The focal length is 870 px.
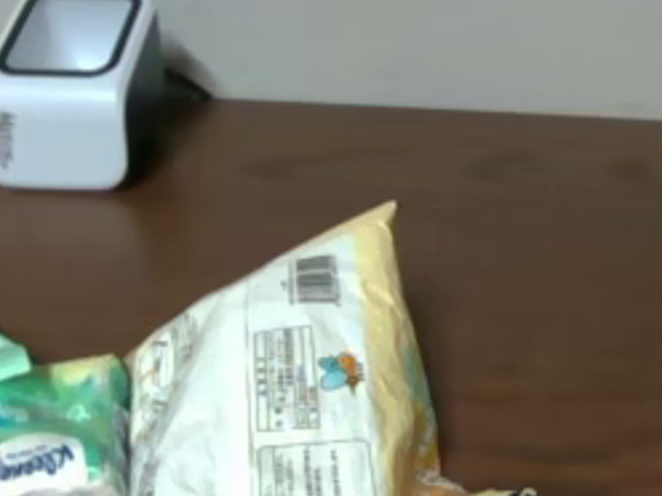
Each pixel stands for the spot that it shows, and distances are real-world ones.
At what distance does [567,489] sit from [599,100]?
343 mm

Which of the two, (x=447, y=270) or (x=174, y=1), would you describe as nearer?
(x=447, y=270)

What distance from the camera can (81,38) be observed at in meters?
0.519

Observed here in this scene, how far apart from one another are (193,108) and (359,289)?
1.149 feet

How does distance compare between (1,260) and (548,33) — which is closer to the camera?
(1,260)

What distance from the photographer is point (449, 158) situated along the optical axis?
0.540m

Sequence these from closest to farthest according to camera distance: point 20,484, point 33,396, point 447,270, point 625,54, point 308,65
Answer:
point 20,484
point 33,396
point 447,270
point 625,54
point 308,65

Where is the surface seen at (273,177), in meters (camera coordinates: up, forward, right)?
(0.043, 0.527, -0.033)

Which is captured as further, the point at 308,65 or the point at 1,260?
the point at 308,65

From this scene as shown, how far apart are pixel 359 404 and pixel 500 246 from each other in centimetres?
20.1

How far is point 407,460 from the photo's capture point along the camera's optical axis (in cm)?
26.7

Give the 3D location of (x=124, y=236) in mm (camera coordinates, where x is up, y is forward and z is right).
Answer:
(7, 476, -108)

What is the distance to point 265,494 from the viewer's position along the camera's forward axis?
9.83 inches

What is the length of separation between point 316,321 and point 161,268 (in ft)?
0.559

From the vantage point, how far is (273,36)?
0.598m

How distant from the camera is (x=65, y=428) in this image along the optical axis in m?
0.298

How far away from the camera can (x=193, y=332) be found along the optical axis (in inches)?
12.66

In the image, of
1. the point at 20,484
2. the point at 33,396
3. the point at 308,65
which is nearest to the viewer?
the point at 20,484

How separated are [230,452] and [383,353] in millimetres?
60

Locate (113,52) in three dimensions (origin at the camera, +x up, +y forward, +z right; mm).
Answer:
(111, 505, -121)

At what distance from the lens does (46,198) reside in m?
0.513

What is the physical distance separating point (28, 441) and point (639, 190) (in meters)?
0.357

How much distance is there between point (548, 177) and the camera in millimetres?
514
